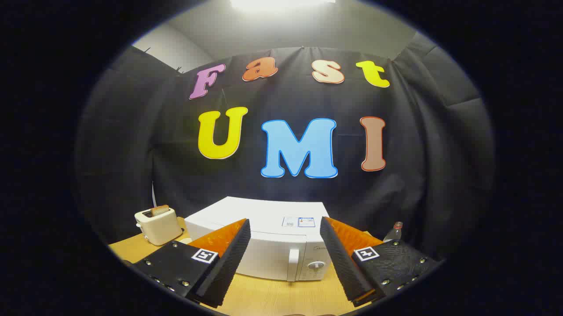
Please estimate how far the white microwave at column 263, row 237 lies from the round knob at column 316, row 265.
~15.7 centimetres
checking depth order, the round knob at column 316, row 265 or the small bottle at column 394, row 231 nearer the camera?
The round knob
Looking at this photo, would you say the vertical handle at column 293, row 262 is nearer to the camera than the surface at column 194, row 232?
Yep
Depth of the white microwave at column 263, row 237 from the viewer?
~28.0 centimetres
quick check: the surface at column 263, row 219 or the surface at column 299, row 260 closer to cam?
The surface at column 299, row 260
